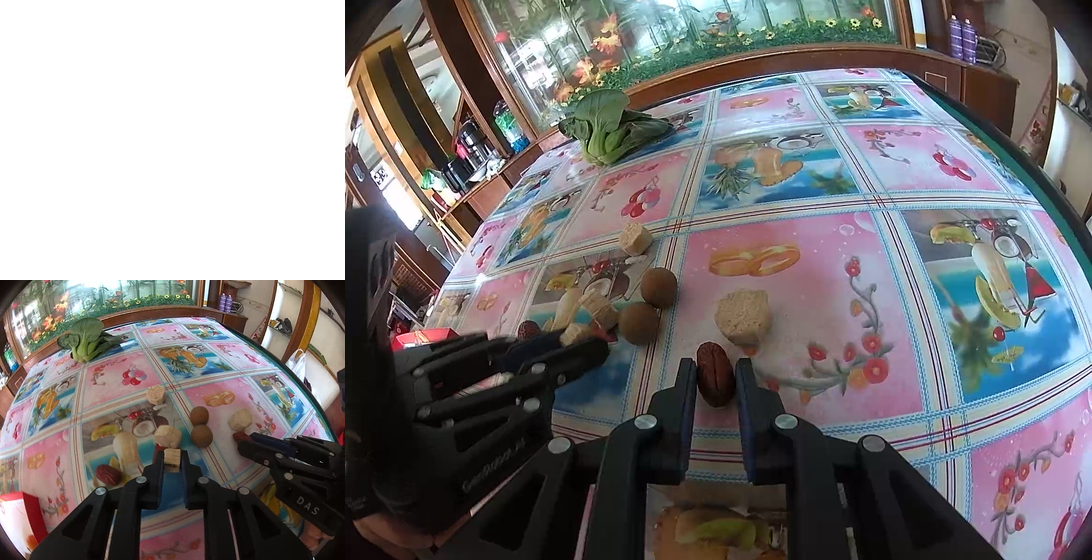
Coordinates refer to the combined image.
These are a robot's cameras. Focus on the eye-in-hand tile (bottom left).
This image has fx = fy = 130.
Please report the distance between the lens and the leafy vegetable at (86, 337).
Estimated at 19.4 cm.

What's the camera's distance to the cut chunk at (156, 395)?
Depth: 15.4 cm.

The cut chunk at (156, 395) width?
Approximately 2.3 cm.

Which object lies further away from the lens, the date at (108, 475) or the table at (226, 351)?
The table is further.

